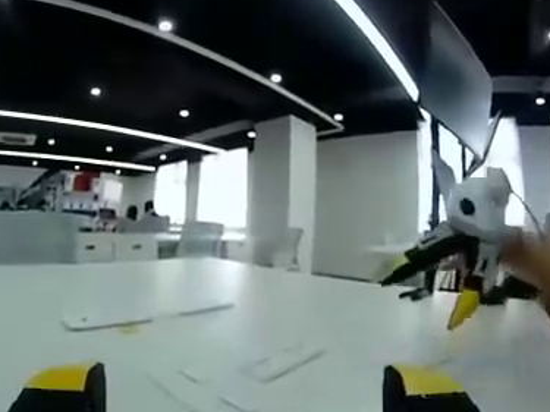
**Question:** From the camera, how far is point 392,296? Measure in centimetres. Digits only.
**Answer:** 73

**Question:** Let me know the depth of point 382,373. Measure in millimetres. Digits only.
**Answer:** 300

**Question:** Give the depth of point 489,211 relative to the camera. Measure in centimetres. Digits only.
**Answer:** 32

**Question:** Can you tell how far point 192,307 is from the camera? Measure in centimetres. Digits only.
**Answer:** 57

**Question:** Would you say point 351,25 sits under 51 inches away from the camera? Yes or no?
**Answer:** no

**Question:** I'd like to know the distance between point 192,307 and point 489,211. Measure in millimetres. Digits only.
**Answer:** 529

